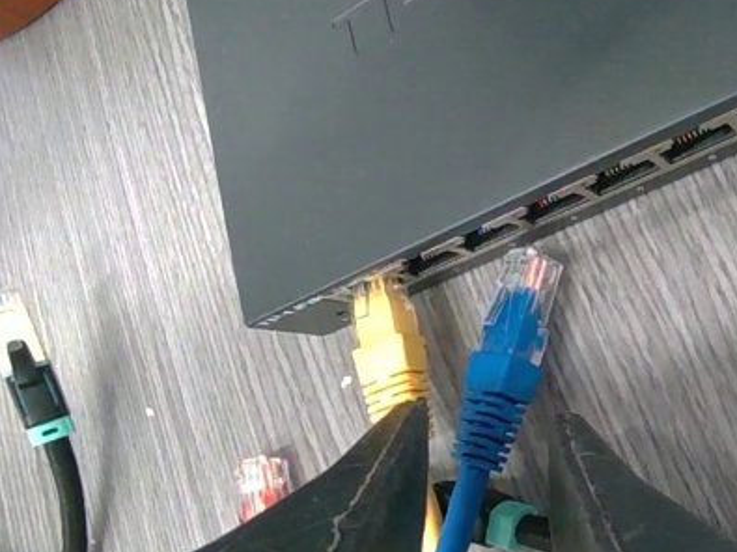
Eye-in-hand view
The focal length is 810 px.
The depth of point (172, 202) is 244 mm.
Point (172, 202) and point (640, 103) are 152 mm apart.
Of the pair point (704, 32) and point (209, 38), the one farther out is point (209, 38).
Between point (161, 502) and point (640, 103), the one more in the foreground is point (640, 103).
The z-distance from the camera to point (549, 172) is 139 mm.
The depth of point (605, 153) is 132 mm.
